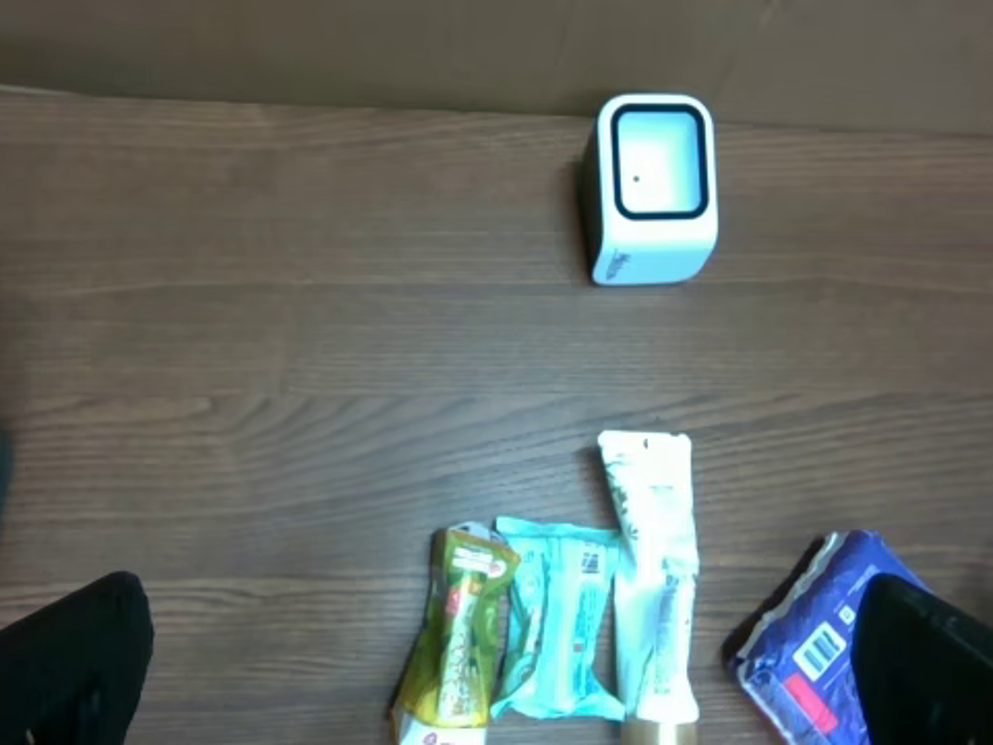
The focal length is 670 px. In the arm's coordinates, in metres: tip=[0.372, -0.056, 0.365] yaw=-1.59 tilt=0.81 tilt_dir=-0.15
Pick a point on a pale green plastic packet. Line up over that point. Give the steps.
Pale green plastic packet: pixel (555, 690)
Spot straight below the gripper: (407, 613)
Gap right in the picture ≈ 0.090 m
Gap up in the picture ≈ -0.043 m
Picture right, in the arm's axes = (cos(yaw), sin(yaw)) = (cos(-1.59), sin(-1.59)) = (-0.019, -1.000)
Picture up, in the arm's axes = (-sin(yaw), cos(yaw)) = (1.000, -0.019)
Move = gap right × picture right + gap up × picture up = 0.090 × (-0.019, -1.000) + (-0.043) × (1.000, -0.019) = (-0.045, -0.089) m
Target = tip + move = (0.372, -0.056) + (-0.045, -0.089) = (0.327, -0.145) m
Length of the move = √((-0.045)² + (-0.089)²) = 0.100 m
Lined up already (within 0.02 m)? 0.100 ≥ 0.02, so no
